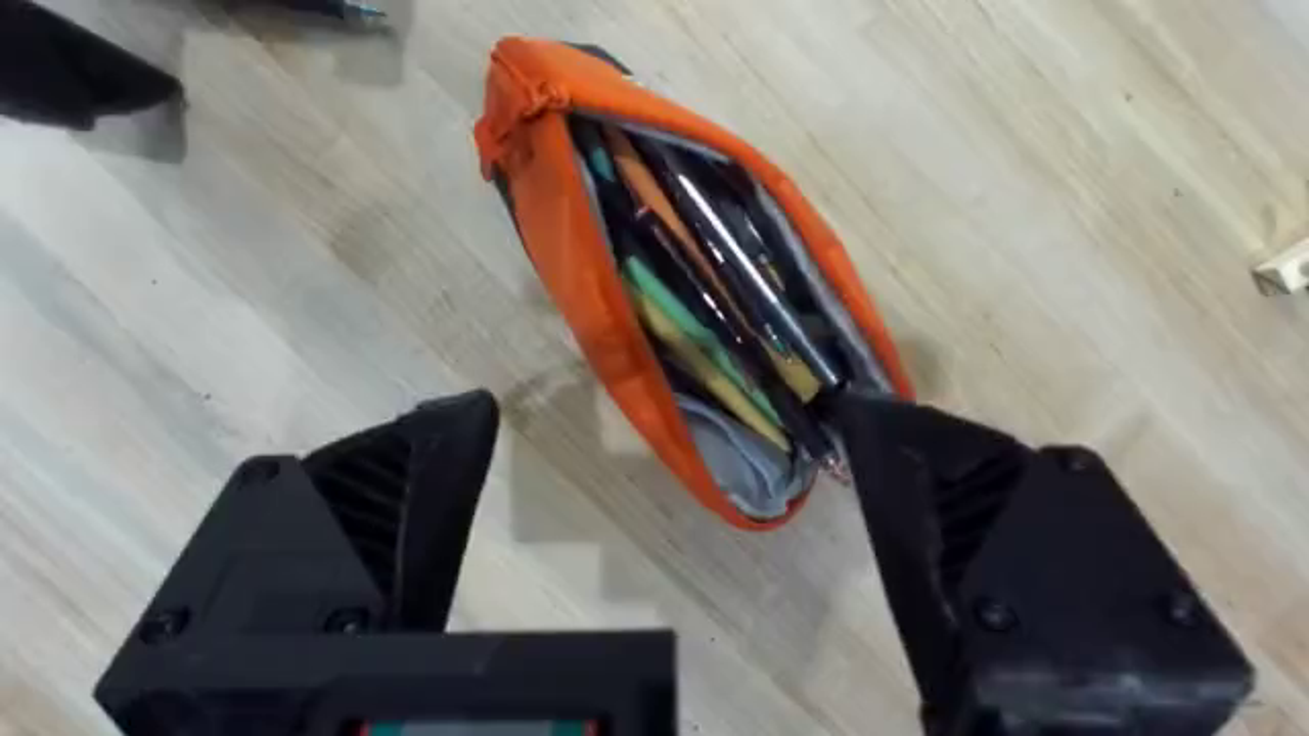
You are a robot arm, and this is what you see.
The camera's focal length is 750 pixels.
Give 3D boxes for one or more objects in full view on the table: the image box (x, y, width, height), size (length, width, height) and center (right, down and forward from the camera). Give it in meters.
orange pencil case: [475, 37, 437, 493]; [0.209, 0.101, 0.097]; [0.007, -0.044, 0.312] m

